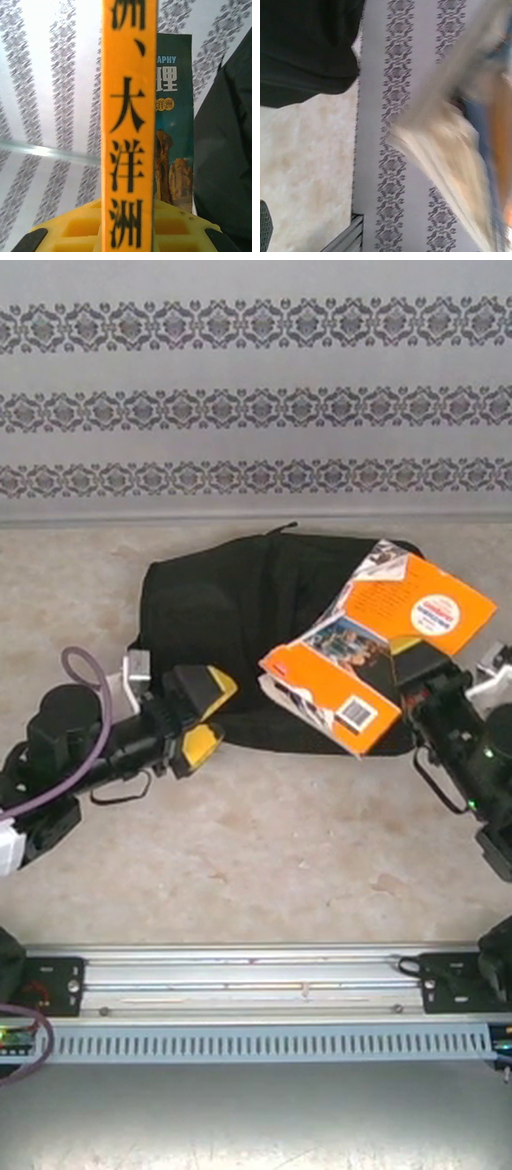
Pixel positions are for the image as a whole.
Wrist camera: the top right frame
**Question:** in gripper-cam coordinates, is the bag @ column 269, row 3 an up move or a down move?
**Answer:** up

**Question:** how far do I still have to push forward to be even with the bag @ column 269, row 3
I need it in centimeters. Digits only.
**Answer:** 18.3

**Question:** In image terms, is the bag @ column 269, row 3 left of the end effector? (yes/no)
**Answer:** yes

